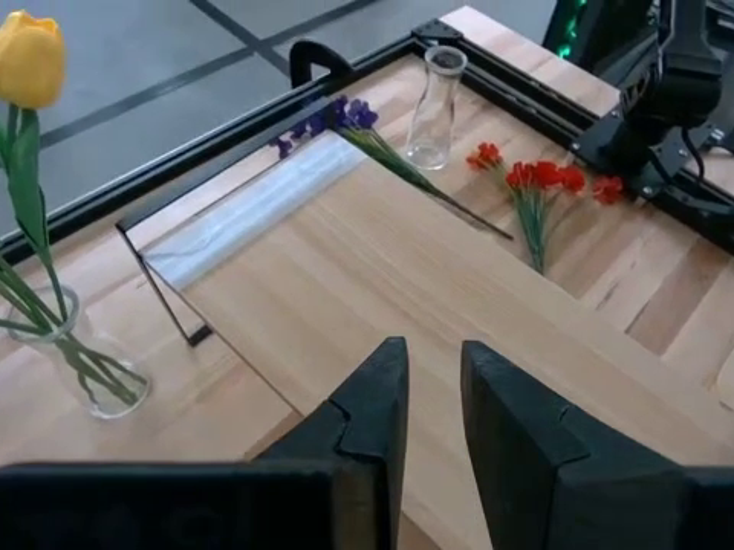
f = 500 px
Operator: need to line up on the yellow tulip, how much each way
A) right 19.0 centimetres, up 7.5 centimetres
B) right 19.0 centimetres, down 7.5 centimetres
C) left 19.0 centimetres, up 7.5 centimetres
D) left 19.0 centimetres, down 7.5 centimetres
Robot: C)
Operator: How far in the gripper's pointing direction does the yellow tulip lie beyond the fingertips?
A) 3.7 centimetres
B) 33.2 centimetres
C) 7.8 centimetres
D) 16.0 centimetres
Robot: D)
